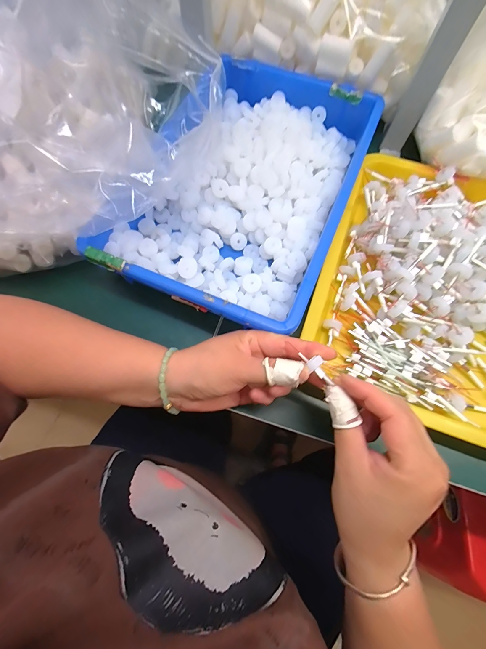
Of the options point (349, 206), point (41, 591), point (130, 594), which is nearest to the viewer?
point (41, 591)

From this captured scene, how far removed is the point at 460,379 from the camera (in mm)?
281

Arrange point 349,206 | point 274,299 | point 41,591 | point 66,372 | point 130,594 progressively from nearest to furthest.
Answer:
point 41,591, point 130,594, point 66,372, point 274,299, point 349,206

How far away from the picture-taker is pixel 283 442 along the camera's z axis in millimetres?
866

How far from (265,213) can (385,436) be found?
268mm

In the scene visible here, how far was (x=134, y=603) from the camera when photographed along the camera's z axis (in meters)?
0.19

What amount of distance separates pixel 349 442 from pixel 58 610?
202 millimetres

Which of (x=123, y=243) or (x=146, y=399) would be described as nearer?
(x=146, y=399)

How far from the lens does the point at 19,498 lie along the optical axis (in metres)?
0.20

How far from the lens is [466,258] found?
0.915ft

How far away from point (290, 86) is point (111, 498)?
548 mm

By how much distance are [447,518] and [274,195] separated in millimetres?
635

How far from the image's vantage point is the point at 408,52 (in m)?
0.34

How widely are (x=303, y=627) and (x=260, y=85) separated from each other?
2.047 ft

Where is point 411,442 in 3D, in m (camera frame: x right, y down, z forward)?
(0.109, 0.076, 0.177)

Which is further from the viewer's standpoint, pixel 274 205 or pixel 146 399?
pixel 274 205

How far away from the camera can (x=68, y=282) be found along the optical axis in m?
0.34

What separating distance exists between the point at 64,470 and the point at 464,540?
630 mm

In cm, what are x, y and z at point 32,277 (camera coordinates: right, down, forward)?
(-25.5, -5.7, 33.4)

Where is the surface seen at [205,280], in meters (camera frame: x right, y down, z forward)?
(-0.043, -0.051, 0.314)

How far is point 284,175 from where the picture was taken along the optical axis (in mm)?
342

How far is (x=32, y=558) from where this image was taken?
17.5cm

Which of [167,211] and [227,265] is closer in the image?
[227,265]
